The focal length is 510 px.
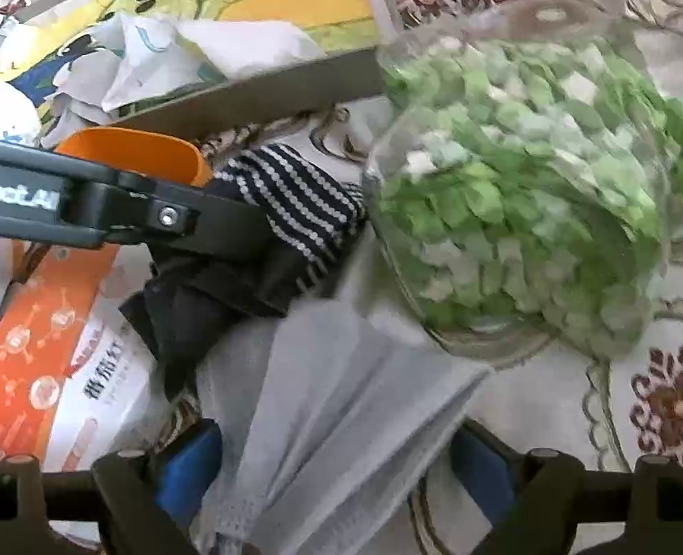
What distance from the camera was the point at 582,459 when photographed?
140 mm

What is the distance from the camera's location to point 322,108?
0.26 meters

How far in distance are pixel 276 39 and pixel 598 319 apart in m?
0.21

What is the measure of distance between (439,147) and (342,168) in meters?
0.08

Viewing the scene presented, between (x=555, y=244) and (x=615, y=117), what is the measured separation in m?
0.05

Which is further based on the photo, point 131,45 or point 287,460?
point 131,45

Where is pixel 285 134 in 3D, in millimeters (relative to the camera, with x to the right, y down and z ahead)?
(-29, -75, 260)

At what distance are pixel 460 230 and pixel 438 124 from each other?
0.04m

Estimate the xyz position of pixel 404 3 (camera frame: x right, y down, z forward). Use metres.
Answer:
(0.043, -0.188, 0.313)

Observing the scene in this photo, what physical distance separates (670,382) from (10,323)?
0.785 feet

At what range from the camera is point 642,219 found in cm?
12.3

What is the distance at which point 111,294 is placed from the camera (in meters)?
0.17

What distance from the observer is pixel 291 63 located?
0.24 metres

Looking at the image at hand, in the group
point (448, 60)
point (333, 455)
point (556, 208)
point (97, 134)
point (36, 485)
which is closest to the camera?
point (36, 485)

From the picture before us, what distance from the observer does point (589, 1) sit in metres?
0.28

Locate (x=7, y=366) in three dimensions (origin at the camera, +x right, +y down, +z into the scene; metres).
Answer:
(-0.123, 0.031, 0.157)

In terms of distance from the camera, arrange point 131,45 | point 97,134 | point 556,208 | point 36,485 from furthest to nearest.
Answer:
1. point 131,45
2. point 97,134
3. point 556,208
4. point 36,485

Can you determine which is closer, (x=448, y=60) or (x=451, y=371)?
(x=451, y=371)

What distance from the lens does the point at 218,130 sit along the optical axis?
27.1 centimetres

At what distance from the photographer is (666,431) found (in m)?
0.13

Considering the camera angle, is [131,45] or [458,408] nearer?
[458,408]

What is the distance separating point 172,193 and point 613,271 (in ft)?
0.42

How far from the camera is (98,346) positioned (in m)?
0.16
